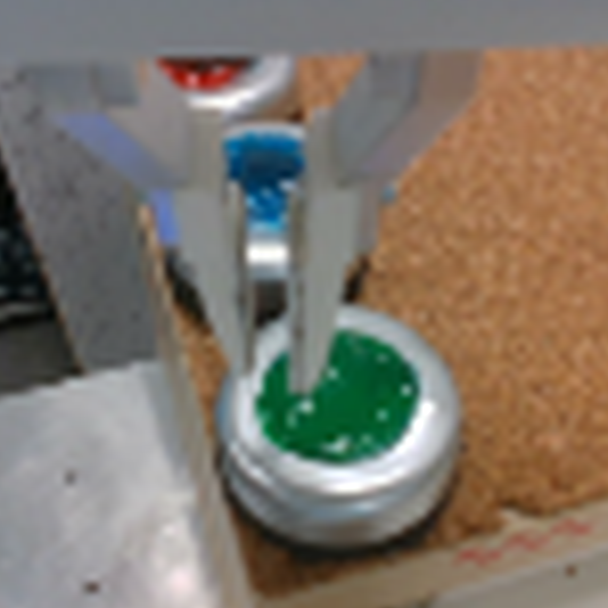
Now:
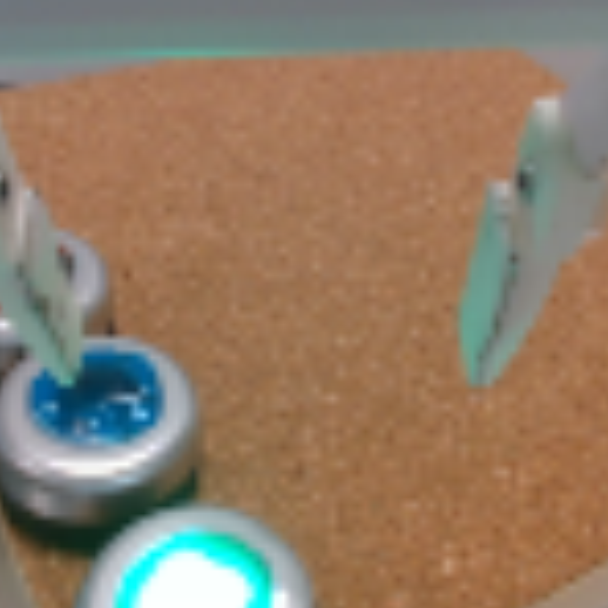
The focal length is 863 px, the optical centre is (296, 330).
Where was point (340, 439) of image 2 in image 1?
[522, 266]
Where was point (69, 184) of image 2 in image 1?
out of view
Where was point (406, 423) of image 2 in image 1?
[600, 258]
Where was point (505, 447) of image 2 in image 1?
out of view
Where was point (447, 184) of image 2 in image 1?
out of view
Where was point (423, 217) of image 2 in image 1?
out of view
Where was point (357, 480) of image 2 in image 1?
[532, 311]
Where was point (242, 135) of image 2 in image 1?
out of view
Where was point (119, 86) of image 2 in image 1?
out of view
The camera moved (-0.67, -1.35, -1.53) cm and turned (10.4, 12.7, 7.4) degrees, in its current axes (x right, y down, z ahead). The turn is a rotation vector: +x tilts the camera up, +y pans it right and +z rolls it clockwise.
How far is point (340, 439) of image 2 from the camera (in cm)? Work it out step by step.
In image 1: (522, 266)
Lens distortion: small
Corrected for the turn = (522, 266) rotated by (-10.4, -12.7, -7.4) degrees = (326, 407)
Disparity in y = 407 - 439 = -32 px
Pixels from centre = 407 - 330 = 77 px
Depth = (focal length × move down - pixels from centre × move ahead) / disparity = (863 × (-1.35) - 77 × (-1.53)) / (-32) = (-1165.05 - (-117.81)) / (-32) = -1047.24 / (-32) = 32.7 cm
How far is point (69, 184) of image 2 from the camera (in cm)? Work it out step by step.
In image 1: out of view, so can't triangulate
Depth by eye ≈ 44.2 cm
